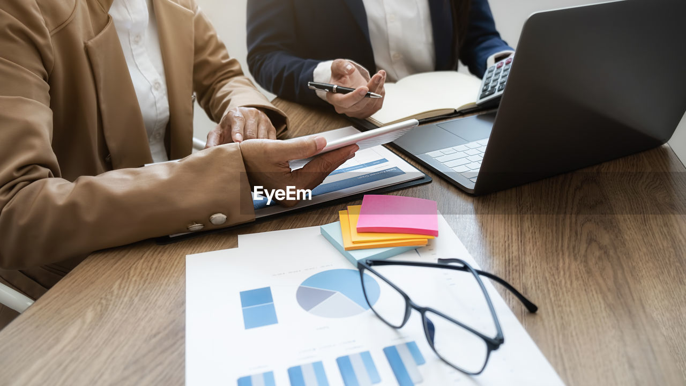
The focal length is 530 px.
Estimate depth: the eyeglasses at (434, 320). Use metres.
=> 0.442 m
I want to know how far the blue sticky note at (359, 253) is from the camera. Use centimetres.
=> 50.8 cm
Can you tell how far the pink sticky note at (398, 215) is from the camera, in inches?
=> 21.4 in
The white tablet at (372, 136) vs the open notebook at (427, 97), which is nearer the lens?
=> the white tablet
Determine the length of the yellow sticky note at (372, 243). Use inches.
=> 3.3 in
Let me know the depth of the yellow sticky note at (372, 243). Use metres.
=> 0.514 m
